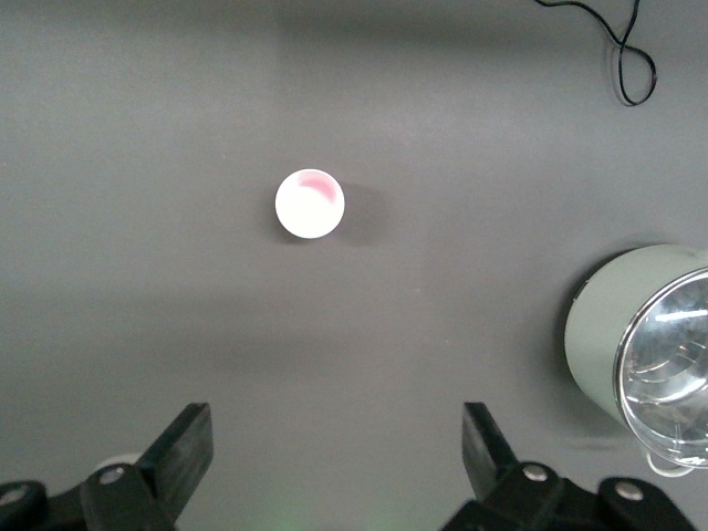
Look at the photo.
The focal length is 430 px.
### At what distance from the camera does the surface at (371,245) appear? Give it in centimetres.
I'd estimate 57.5 cm.

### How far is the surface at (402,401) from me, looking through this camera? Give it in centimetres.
Estimated at 62.2 cm.

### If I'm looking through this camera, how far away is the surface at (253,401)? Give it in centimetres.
Estimated at 61.1 cm.

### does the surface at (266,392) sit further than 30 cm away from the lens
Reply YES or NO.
YES.

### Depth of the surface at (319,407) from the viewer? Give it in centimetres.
Close to 61.8 cm.

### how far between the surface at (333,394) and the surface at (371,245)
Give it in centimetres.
About 22.3 cm.

